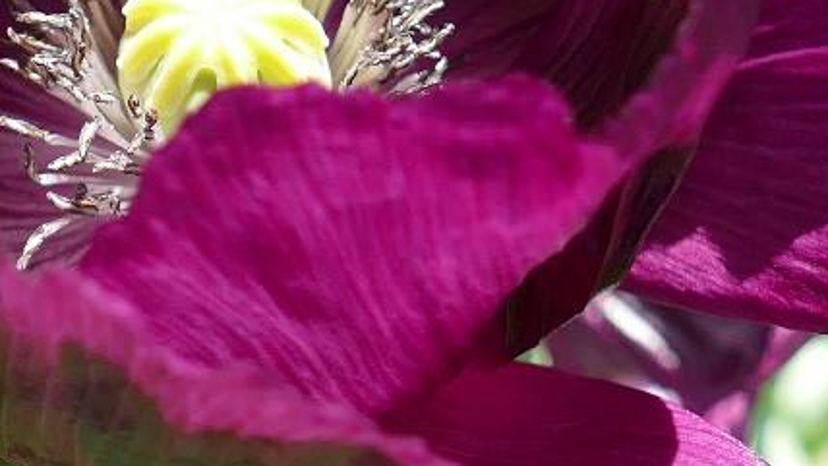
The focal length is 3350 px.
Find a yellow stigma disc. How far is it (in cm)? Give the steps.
Position in the image: (217, 37)
Endpoints: (117, 53), (322, 24)
Size in the image = sqrt((322 - 117)^2 + (53 - 24)^2) = 207 px
Actual size: about 1.5 cm
Depth = focal length * actual size / size in the image = 3350 * 1.5 / 207 = 24.3 cm
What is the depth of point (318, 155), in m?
0.185
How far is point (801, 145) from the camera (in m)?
0.212
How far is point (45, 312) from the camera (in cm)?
18.4
